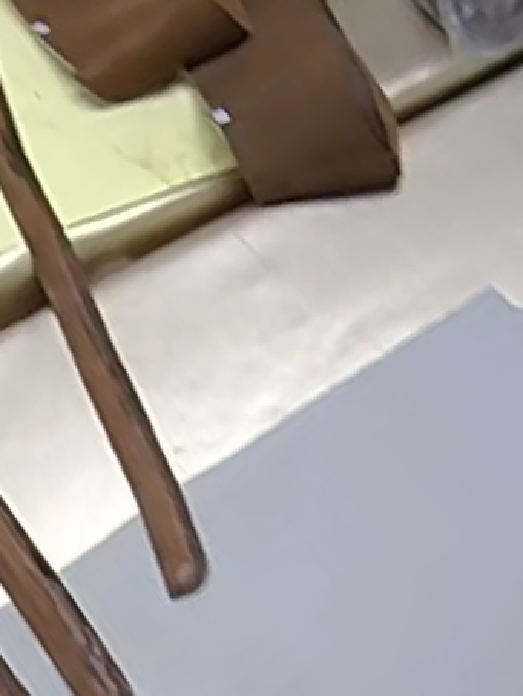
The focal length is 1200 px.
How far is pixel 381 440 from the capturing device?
0.495 metres

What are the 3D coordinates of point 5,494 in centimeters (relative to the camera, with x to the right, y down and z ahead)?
(-9.9, 5.6, 46.9)

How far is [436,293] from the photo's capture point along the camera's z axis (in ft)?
1.747

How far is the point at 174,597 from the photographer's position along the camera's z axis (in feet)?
1.480

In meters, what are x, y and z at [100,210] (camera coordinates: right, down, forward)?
(-0.073, -0.062, 0.538)

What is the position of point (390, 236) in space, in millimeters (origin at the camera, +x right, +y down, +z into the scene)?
(59, -51, 551)

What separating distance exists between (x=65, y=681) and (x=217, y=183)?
23.1 cm

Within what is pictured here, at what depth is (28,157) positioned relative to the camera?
552 mm

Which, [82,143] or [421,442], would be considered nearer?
[421,442]

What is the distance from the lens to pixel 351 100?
20.99 inches

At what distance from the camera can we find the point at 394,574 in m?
0.464

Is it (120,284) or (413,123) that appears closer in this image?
(120,284)

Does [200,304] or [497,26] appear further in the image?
[497,26]

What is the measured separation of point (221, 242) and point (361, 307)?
0.228 feet

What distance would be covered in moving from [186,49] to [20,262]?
133mm

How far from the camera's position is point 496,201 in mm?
566

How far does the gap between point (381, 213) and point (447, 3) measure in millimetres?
118

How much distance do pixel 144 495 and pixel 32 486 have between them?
0.044 m

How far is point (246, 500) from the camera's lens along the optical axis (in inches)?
18.66

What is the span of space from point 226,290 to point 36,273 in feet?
0.273

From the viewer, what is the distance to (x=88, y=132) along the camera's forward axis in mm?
564
